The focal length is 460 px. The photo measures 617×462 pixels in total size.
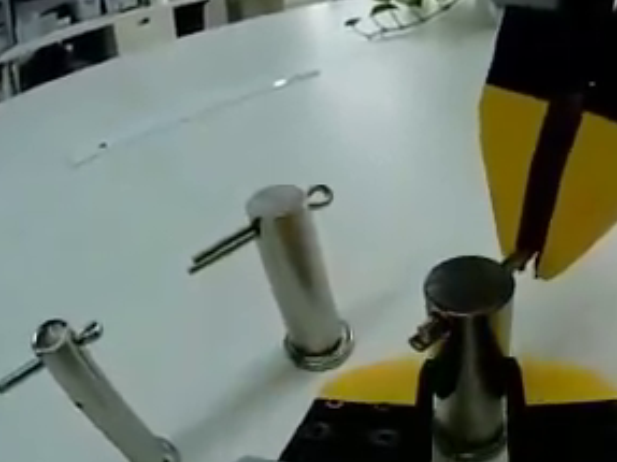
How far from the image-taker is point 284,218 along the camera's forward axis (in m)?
0.130

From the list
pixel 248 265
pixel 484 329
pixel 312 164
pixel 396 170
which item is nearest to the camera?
pixel 484 329

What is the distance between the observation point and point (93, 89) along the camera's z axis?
65.5 centimetres

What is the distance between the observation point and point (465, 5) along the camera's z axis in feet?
2.636

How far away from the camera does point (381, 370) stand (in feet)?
0.342

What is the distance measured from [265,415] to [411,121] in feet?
0.841

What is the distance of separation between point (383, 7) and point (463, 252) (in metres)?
0.515

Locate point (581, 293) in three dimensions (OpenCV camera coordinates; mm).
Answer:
(108, 29, 160)

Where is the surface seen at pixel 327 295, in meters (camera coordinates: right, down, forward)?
(0.006, 0.021, 0.153)

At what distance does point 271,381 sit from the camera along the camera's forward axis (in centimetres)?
16.2

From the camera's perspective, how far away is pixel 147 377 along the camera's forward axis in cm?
17.2

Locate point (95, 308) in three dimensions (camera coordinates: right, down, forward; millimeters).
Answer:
(-111, 42, 212)

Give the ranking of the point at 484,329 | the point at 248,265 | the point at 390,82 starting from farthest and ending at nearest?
the point at 390,82, the point at 248,265, the point at 484,329

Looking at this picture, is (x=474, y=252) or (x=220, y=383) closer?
(x=220, y=383)

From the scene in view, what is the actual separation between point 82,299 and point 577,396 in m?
0.224

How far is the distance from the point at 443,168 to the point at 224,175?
148mm

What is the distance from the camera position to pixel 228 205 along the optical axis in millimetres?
275

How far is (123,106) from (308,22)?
0.474 meters

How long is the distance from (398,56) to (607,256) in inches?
16.29

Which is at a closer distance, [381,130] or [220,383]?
[220,383]

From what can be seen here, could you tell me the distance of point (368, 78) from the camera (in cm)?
44.9

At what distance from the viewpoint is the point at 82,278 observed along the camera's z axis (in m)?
0.235

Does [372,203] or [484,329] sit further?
[372,203]
